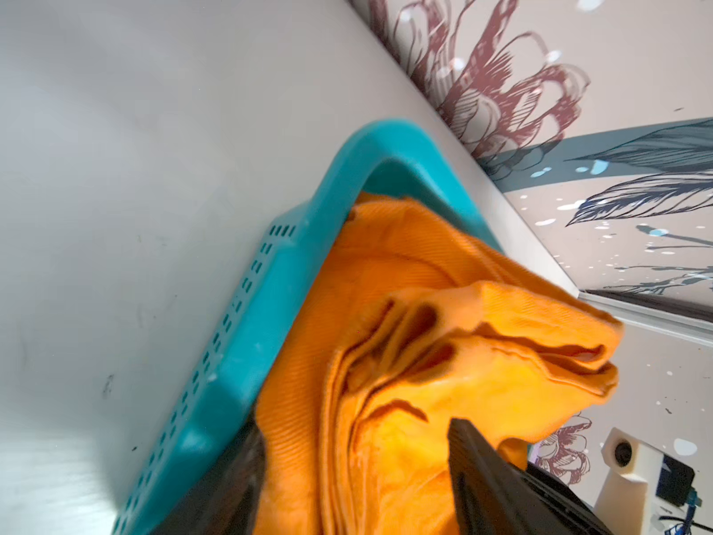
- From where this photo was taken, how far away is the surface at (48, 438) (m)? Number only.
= 0.14
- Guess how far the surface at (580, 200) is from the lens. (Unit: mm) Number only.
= 380
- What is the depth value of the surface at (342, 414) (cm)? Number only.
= 11
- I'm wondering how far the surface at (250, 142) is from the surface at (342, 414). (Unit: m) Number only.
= 0.15
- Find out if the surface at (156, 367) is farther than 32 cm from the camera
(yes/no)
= no
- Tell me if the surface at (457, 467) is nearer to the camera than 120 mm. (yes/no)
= yes
